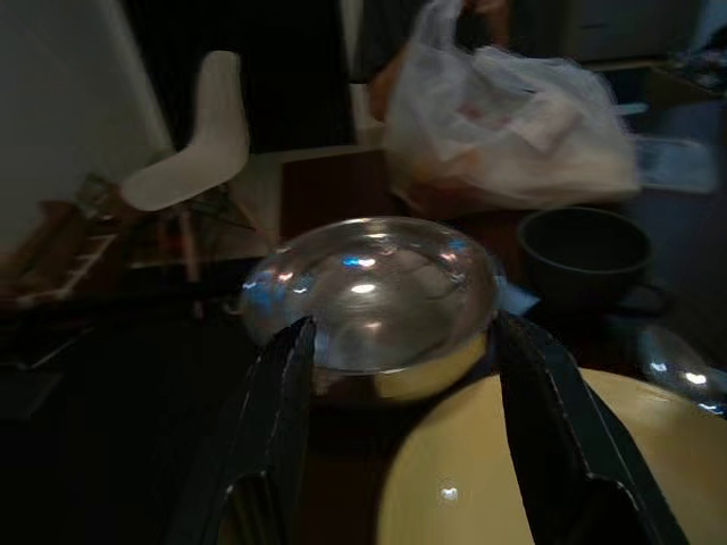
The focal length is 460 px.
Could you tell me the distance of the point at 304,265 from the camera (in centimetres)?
34.4

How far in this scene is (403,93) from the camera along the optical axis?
1.597ft

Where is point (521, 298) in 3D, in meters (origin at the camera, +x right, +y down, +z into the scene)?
(0.125, 0.022, 0.381)

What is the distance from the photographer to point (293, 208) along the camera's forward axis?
570mm

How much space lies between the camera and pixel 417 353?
0.286 m

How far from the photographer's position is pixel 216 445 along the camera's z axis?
0.069 metres

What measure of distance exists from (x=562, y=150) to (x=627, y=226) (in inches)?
6.00

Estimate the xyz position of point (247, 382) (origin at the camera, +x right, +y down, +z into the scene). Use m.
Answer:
(-0.021, 0.019, 0.081)

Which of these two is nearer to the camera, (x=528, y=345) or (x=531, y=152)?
(x=528, y=345)

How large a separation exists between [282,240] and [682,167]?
48.5 centimetres

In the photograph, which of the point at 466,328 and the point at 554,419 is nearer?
the point at 554,419

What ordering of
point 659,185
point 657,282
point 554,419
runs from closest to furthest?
point 554,419
point 657,282
point 659,185

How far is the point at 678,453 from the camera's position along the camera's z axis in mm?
252

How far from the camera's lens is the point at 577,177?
47.7 cm

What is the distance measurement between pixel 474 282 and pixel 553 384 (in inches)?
9.53

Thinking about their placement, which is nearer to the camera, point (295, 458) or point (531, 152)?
point (295, 458)

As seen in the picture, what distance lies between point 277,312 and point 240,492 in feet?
0.808

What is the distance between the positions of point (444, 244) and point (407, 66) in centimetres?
24.6

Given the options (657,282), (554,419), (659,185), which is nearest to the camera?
(554,419)

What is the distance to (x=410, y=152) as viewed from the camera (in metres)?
0.482

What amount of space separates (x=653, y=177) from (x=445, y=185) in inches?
10.61

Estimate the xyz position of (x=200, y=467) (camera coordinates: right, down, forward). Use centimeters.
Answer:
(-2.4, 2.8, 6.7)

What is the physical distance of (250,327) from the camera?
0.933ft
